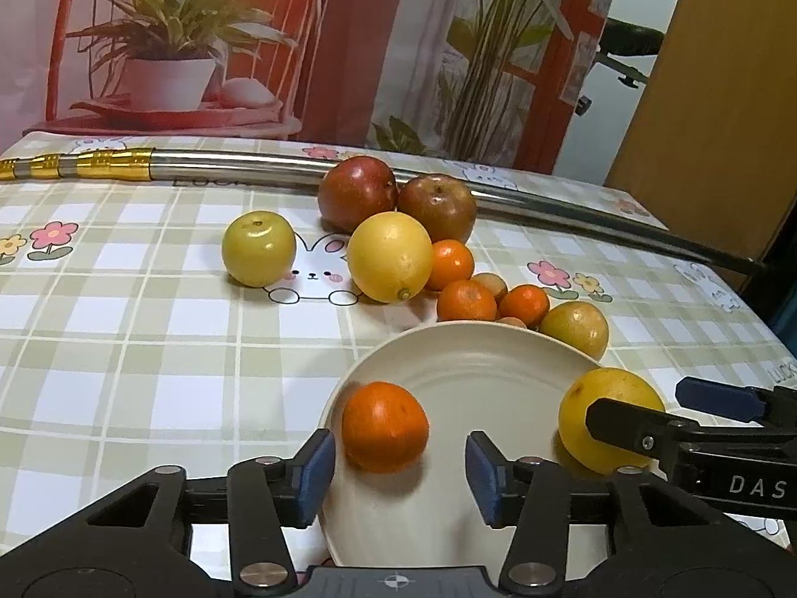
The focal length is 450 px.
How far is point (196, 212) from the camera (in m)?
0.318
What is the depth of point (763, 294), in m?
0.591
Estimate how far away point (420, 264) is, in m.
0.269
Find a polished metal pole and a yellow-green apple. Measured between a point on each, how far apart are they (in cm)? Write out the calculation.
Polished metal pole: at (558, 203), depth ≈ 43.8 cm
Yellow-green apple: at (259, 247), depth ≈ 24.6 cm
Offset across the image ≈ 26.1 cm
Depth offset = 43.8 - 24.6 = 19.2 cm
Distance = √(offset across the image² + depth offset²) = √(26.1² + 19.2²) = 32.4 cm
